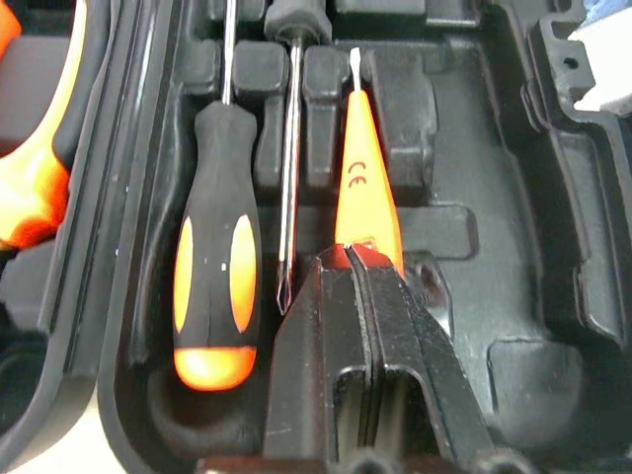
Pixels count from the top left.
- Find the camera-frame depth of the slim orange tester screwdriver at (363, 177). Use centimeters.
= 10.8
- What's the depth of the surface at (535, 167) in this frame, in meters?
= 0.128
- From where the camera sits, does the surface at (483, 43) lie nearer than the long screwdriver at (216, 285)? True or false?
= False
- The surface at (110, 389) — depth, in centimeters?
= 8.8
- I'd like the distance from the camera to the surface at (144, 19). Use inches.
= 4.9
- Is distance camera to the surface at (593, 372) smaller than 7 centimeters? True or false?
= False
